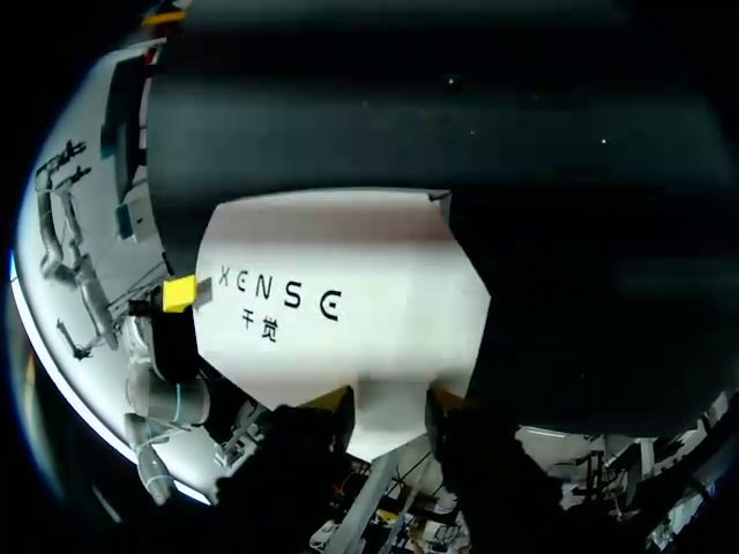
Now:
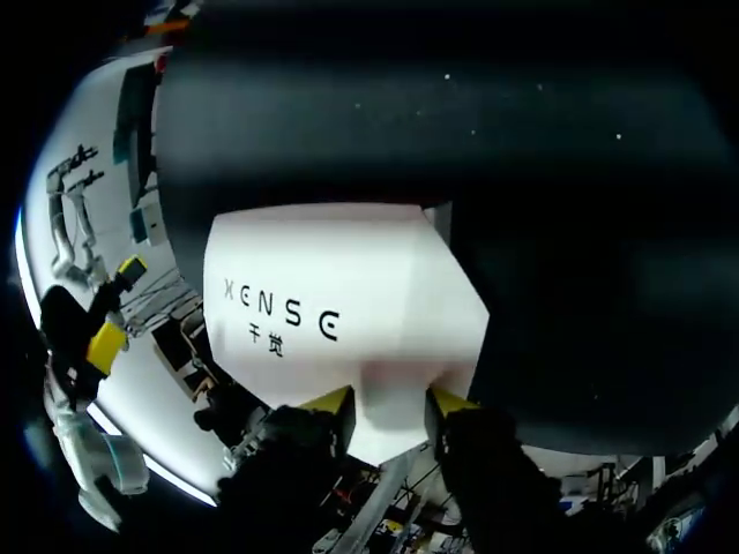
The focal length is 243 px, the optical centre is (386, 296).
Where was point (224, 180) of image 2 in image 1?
[220, 172]
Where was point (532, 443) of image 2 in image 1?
[524, 424]
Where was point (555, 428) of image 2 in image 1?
[547, 413]
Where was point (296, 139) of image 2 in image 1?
[299, 132]
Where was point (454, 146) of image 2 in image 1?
[457, 146]
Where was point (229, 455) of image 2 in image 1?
[220, 451]
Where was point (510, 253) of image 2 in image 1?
[507, 246]
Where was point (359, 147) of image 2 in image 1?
[365, 142]
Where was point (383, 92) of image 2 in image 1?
[391, 91]
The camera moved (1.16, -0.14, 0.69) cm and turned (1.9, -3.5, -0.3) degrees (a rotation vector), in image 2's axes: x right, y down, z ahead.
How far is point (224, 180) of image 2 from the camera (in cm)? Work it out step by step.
Match in image 1: (220, 172)
Lens distortion: too large to triangulate
Depth ≈ 20.9 cm
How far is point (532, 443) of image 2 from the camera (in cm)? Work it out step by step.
Match in image 1: (524, 424)
Lens distortion: too large to triangulate
Depth ≈ 17.9 cm
